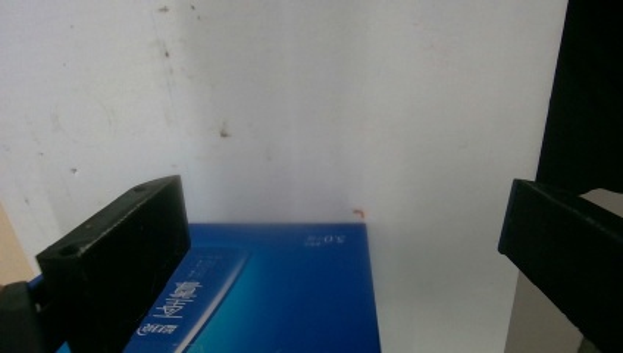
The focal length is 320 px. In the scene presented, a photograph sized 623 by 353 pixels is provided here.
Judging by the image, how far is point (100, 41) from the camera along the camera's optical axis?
0.833ft

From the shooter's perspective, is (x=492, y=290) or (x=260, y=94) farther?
(x=492, y=290)

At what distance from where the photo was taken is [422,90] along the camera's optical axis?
0.803ft

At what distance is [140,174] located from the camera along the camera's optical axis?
293 millimetres

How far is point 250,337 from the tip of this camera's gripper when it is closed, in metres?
0.11

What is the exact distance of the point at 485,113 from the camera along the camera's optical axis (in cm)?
24.7

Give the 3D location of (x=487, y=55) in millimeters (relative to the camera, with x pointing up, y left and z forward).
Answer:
(89, -128, 232)

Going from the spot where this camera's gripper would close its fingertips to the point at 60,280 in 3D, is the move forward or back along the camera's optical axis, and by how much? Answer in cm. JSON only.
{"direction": "back", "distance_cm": 5.6}

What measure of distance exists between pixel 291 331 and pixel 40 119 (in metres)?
0.29

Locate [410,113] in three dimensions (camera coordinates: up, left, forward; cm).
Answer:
(5.0, -7.8, 25.2)

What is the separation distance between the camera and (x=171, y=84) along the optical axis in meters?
0.26

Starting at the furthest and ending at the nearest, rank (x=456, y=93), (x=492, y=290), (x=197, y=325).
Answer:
1. (x=492, y=290)
2. (x=456, y=93)
3. (x=197, y=325)

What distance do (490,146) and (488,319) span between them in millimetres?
181

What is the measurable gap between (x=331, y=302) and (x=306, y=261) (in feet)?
0.15

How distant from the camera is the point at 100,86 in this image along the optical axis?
26.7cm

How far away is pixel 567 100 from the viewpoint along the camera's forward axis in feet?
0.96

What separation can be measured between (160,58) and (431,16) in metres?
0.21

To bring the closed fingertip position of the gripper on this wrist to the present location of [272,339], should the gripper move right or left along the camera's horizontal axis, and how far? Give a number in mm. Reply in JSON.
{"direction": "left", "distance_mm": 31}

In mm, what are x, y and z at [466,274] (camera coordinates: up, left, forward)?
(-92, -146, 299)

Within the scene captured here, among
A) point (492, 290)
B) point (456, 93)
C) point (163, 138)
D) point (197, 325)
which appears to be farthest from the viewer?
point (492, 290)

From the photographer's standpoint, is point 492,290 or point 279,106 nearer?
point 279,106

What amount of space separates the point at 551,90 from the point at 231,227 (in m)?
0.28

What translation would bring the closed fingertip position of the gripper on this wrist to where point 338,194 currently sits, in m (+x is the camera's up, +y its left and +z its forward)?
(-0.008, -0.014, 0.168)

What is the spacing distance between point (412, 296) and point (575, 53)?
0.842 ft

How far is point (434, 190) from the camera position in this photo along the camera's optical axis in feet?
0.89

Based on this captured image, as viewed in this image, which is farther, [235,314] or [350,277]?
[350,277]

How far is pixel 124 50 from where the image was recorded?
0.835 ft
